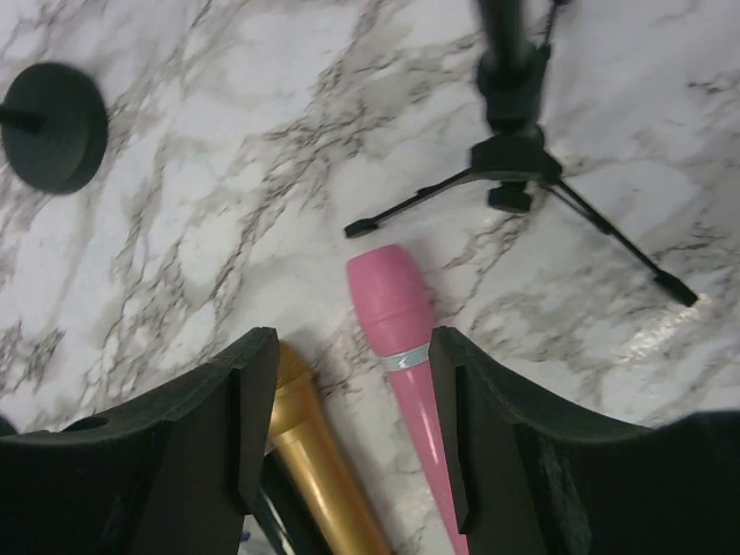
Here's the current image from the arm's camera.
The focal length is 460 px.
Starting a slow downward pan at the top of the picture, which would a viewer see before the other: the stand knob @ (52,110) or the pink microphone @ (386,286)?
the stand knob

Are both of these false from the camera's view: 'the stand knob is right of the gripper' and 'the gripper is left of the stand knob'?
yes

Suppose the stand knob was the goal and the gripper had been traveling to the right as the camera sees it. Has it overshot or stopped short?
overshot

